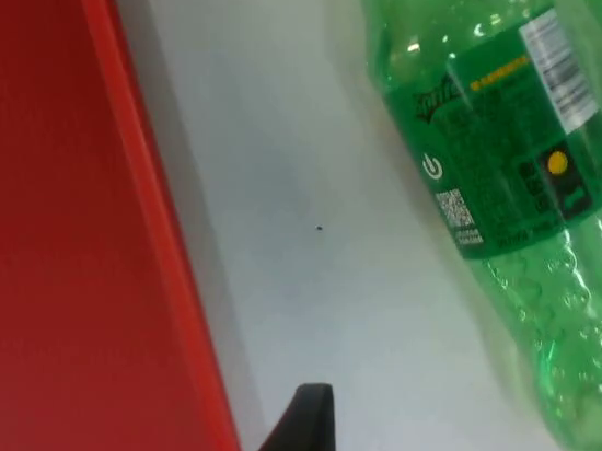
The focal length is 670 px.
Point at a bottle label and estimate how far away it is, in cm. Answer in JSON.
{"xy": [507, 134], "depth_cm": 18.9}
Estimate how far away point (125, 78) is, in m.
0.22
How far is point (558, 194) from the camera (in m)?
0.19
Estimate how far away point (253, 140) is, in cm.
23.2
